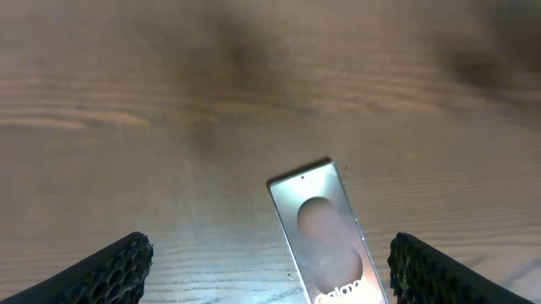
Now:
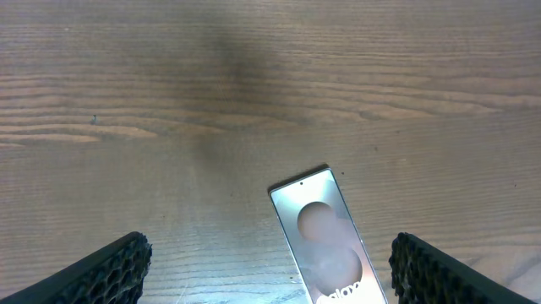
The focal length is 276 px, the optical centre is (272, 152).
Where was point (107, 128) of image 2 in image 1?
[97, 114]
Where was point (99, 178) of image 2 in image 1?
[88, 167]
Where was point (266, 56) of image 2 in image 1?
[268, 40]
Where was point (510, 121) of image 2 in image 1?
[521, 117]
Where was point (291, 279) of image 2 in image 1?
[288, 276]
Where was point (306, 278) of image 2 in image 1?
[304, 275]
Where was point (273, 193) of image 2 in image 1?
[272, 187]
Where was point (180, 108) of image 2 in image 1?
[175, 94]
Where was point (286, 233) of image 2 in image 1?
[284, 229]
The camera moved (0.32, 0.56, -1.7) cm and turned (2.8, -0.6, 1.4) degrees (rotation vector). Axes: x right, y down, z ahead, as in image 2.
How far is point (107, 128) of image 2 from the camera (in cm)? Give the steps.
Same point in image 1: (97, 114)
Lens distortion: small
Corrected for the turn = (97, 114) rotated by (-2.8, 0.6, -1.4) degrees = (101, 132)
Disparity in x = 101 − 107 = -6 px, too small to triangulate
Depth ≈ 29.9 cm
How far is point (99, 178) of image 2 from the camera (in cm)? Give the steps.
Same point in image 1: (88, 167)
Lens distortion: small
Corrected for the turn = (88, 167) rotated by (-2.8, 0.6, -1.4) degrees = (92, 185)
Disparity in x = 92 − 99 = -7 px, too small to triangulate
Depth ≈ 28.8 cm
